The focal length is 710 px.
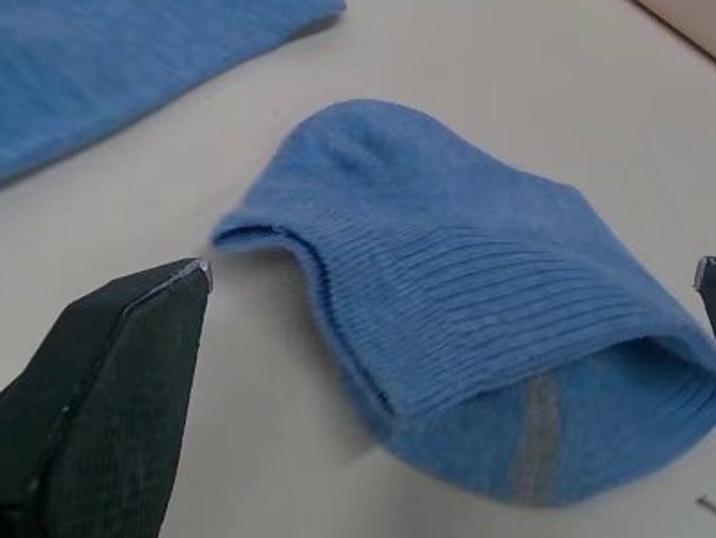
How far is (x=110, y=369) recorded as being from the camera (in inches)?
2.80

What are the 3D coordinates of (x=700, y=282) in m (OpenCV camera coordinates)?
(0.049, 0.002, 0.099)

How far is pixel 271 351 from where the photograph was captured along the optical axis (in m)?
0.15

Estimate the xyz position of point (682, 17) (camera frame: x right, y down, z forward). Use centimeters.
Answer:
(17.8, -13.8, 36.9)

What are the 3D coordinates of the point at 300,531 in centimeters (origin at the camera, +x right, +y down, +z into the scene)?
(-1.0, 4.7, 13.2)

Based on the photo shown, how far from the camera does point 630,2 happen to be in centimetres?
39.3

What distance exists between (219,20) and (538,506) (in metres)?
0.17

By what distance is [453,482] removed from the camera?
14.9cm

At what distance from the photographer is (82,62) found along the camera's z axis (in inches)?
7.66

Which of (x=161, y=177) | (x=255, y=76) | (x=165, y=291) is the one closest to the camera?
(x=165, y=291)

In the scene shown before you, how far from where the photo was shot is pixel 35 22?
0.20 m

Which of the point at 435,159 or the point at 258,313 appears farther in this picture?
the point at 435,159

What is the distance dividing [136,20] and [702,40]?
0.989ft

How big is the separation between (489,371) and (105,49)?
0.464 feet

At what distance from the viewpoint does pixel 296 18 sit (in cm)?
24.6

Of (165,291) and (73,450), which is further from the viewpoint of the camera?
(165,291)

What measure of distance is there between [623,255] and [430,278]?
6.6 cm

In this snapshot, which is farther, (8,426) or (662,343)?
(662,343)

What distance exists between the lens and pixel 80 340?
0.242ft

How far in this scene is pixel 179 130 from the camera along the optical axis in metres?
0.20

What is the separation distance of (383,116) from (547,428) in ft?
0.32

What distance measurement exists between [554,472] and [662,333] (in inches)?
1.61

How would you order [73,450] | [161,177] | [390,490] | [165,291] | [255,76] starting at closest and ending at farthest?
[73,450] → [165,291] → [390,490] → [161,177] → [255,76]
